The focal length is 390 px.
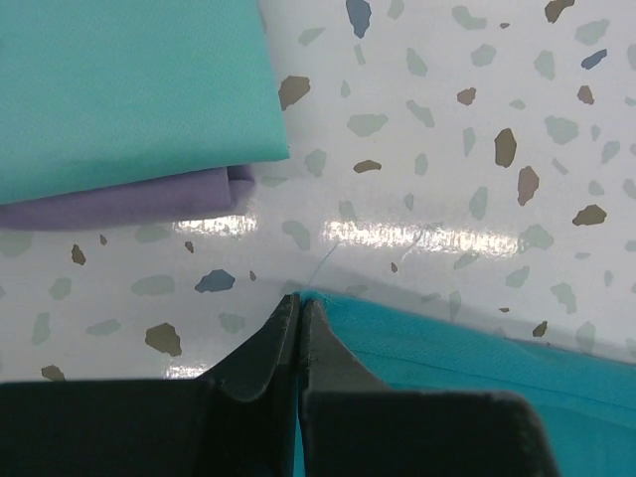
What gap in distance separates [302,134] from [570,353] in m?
0.184

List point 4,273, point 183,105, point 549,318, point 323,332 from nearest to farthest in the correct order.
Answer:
point 323,332, point 183,105, point 4,273, point 549,318

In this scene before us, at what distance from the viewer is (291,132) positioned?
19.5cm

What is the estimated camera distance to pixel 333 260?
7.80 inches

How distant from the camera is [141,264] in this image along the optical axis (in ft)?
0.627

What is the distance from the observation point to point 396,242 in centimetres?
20.0

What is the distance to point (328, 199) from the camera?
0.647 feet

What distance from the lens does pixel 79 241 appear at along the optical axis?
7.43 inches

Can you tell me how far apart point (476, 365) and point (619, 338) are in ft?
0.277

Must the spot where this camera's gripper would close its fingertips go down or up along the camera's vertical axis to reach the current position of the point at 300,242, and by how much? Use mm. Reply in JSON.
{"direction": "up", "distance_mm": 24}

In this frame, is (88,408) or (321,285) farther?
(321,285)

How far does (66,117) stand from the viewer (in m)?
0.136

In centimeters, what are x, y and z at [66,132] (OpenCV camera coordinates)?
(-9.2, -3.9, 13.6)

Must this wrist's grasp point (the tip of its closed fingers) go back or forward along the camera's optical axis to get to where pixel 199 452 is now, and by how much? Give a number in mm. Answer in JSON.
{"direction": "back", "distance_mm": 114}

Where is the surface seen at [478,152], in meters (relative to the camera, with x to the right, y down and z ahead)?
(0.081, -0.047, 0.203)

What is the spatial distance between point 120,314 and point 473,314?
18.0 centimetres

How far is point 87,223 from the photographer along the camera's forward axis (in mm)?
172

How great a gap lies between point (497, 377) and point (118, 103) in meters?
0.214

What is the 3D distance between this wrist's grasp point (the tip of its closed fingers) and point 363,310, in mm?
57

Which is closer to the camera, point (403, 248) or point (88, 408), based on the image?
point (88, 408)

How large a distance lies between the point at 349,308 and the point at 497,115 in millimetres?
128

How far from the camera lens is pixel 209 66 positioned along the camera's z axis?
0.139m

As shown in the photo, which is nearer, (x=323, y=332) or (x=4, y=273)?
(x=323, y=332)

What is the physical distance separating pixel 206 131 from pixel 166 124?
14 millimetres

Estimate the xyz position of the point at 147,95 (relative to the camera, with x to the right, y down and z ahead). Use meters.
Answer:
(-0.063, -0.052, 0.138)

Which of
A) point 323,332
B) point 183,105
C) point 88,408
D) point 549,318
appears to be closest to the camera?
point 88,408

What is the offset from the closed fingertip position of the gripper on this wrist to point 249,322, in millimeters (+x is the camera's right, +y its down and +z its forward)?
(-29, 16, 47)
